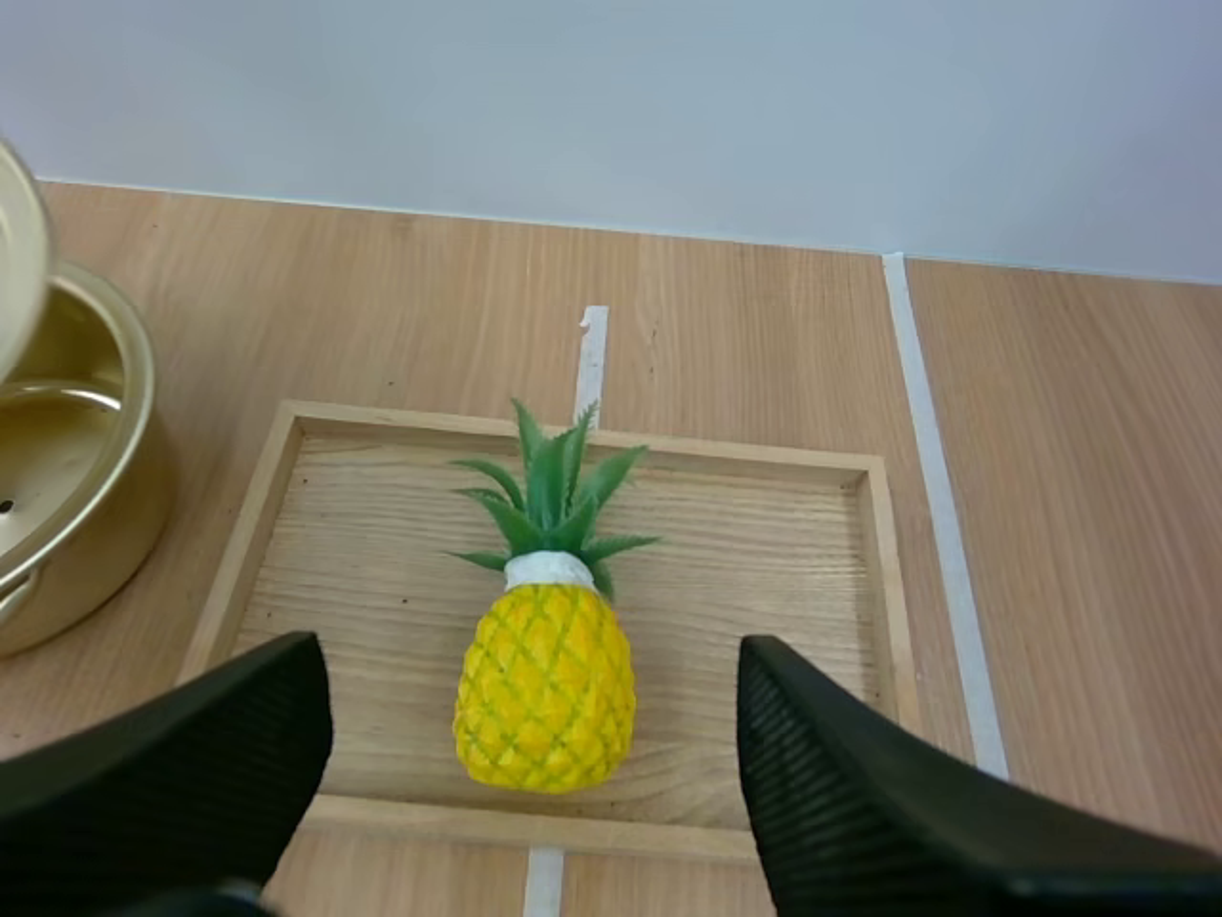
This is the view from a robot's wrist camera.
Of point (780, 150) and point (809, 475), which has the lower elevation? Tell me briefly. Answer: Point (809, 475) is lower.
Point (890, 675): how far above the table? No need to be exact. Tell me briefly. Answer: It's 20 mm up.
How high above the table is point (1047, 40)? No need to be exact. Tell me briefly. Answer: Its height is 123 mm.
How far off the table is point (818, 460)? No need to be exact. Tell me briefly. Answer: It's 24 mm up.
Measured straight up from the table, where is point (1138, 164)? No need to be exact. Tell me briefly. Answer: Its height is 69 mm.
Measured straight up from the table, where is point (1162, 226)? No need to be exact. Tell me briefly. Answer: It's 35 mm up.
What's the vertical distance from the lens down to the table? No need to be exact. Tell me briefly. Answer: It's 287 mm up.
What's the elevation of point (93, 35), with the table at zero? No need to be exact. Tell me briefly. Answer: It's 85 mm up.
